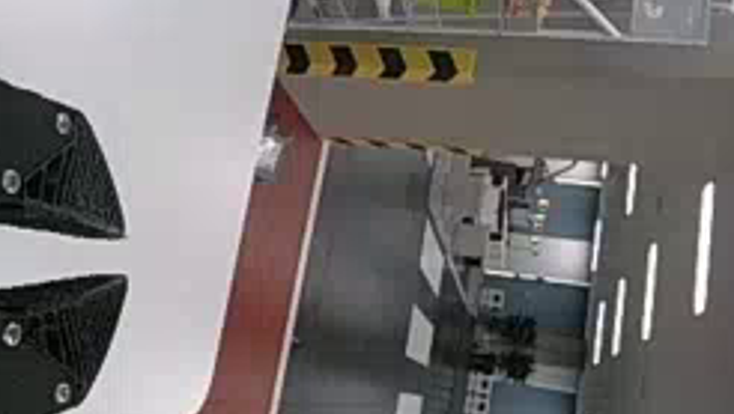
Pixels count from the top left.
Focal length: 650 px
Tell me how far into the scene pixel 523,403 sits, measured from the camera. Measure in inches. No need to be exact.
451 in
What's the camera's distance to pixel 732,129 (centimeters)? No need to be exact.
249 cm
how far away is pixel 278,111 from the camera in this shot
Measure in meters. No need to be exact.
2.84 m
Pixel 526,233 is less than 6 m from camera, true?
no
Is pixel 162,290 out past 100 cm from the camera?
no
